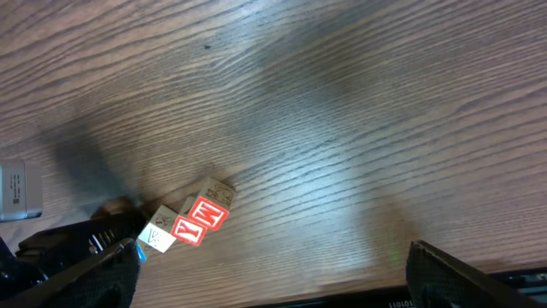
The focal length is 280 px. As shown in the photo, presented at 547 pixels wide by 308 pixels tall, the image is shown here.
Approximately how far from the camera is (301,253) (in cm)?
30.4

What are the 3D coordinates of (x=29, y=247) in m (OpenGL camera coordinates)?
(-0.175, -0.069, -0.199)

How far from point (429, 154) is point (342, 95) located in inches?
3.59

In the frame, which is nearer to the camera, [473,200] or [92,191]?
[473,200]

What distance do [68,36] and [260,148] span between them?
0.572ft

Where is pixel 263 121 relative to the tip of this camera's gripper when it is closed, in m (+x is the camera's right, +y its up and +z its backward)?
(-0.006, 0.061, -0.137)

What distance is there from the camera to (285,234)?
0.293 m

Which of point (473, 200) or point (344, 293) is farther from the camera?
point (344, 293)

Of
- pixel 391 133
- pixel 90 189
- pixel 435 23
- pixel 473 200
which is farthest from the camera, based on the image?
pixel 90 189

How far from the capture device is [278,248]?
304 mm

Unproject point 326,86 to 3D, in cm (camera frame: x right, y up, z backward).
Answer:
(4.2, 5.0, -21.2)

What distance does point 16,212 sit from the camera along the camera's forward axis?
0.186 metres

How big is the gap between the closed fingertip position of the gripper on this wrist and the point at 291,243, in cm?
21.4

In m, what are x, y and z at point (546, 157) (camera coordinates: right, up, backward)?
(0.221, -0.004, -0.221)

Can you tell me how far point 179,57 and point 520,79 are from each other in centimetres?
24.9

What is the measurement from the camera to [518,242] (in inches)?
10.45

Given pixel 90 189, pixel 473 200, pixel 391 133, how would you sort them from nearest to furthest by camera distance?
pixel 391 133
pixel 473 200
pixel 90 189

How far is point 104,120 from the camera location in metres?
0.247

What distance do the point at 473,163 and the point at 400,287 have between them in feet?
0.521

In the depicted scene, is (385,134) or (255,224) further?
(255,224)

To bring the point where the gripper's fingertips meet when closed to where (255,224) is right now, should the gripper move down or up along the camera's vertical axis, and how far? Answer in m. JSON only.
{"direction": "down", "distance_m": 0.040}

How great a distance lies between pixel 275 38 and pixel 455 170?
0.186 meters

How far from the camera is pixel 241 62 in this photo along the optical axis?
209mm

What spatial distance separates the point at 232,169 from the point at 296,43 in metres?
0.124

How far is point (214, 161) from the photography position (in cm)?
25.6

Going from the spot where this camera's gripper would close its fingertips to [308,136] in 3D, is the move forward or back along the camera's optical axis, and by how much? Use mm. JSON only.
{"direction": "forward", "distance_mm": 139}

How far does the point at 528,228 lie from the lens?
256mm
